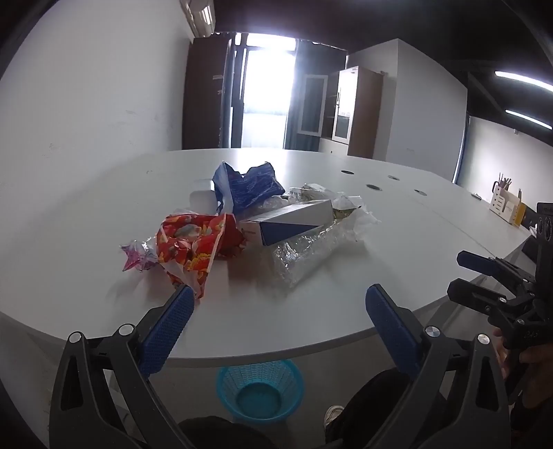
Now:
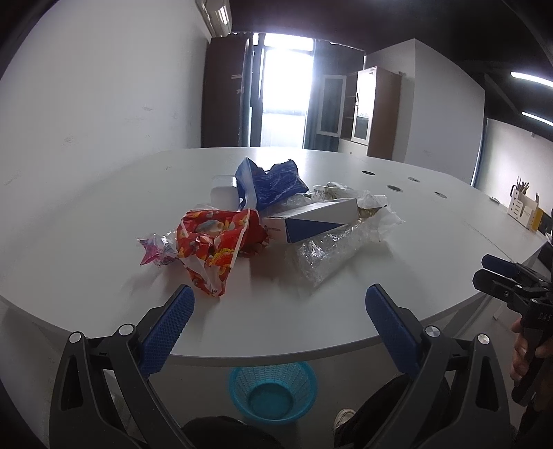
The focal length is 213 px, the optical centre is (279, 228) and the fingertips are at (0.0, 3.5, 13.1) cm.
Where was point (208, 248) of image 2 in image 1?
[187, 253]
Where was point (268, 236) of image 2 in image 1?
[244, 239]
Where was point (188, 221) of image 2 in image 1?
[168, 226]
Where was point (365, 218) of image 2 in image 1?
[340, 219]
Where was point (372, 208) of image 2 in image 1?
[347, 209]
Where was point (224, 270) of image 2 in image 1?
[202, 274]
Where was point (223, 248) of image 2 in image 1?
[200, 253]
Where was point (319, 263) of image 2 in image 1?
[294, 264]
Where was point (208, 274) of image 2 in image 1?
[187, 278]
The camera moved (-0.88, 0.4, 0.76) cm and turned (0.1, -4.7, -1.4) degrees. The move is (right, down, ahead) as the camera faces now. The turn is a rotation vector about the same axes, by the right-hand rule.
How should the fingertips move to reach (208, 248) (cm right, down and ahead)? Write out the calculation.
In image 1: (187, 253)
Lens distortion: small
Corrected for the turn = (187, 253) rotated by (-0.1, 4.7, 1.4) degrees = (206, 251)
Shift in y = 251 - 248 = 3 px, too small to triangulate
Depth ≈ 20.5 cm
Right of the camera ≈ -7.1 cm
Down from the camera ≈ 1.9 cm
From the fingertips = (right, down, depth) - fingertips = (-7.1, 1.9, 20.5) - (0.0, 3.5, 13.1) = (-7.1, -1.6, 7.4) cm
Between the fingers? no
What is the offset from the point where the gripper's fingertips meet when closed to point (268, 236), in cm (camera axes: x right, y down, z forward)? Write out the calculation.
In image 1: (244, 239)
Lens distortion: small
Corrected for the turn = (244, 239) rotated by (-0.1, 4.7, 1.4) degrees = (261, 239)
Shift in x = 261 - 268 = -7 px, too small to triangulate
Depth ≈ 29.3 cm
Right of the camera = (x - centre x) × depth / focal length = (268 - 279) × 29.3 / 213 = -1.5 cm
Down from the camera = (y - centre y) × depth / focal length = (236 - 228) × 29.3 / 213 = 1.1 cm
From the fingertips = (right, down, depth) - fingertips = (-1.5, 1.1, 29.3) - (0.0, 3.5, 13.1) = (-1.5, -2.4, 16.2) cm
Between the fingers? no
